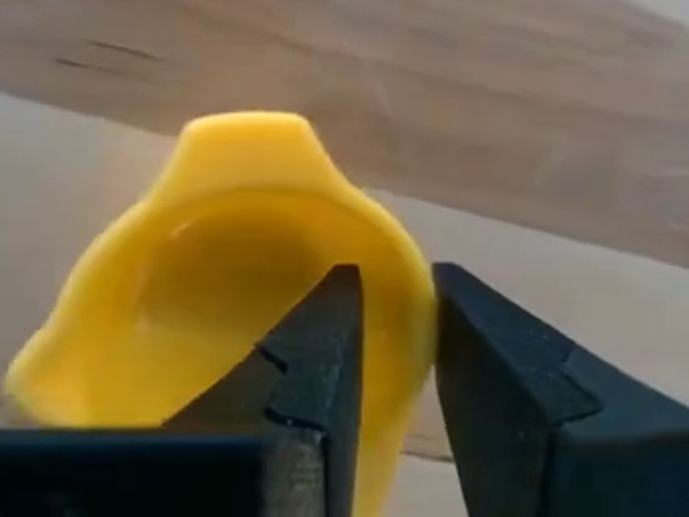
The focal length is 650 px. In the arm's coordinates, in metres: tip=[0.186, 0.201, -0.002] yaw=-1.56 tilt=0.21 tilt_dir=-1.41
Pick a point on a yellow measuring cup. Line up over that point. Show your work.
Yellow measuring cup: at (252, 216)
Spot straight below the gripper: (403, 290)
Offset right in the picture ~ -0.024 m
Offset up in the picture ~ 0.016 m
Picture right, in the arm's axes = (cos(yaw), sin(yaw)) = (cos(-1.56), sin(-1.56)) = (0.011, -1.000)
Picture up, in the arm's axes = (-sin(yaw), cos(yaw)) = (1.000, 0.011)
Move = offset right * picture right + offset up * picture up = -0.024 * (0.011, -1.000) + 0.016 * (1.000, 0.011) = (0.016, 0.024) m
Goal = tip + move = (0.186, 0.201) + (0.016, 0.024) = (0.202, 0.225) m
Length of the move = sqrt(0.016**2 + 0.024**2) = 0.029 m
Lined up before moving (within 0.02 m)? 0.029 >= 0.02, so no
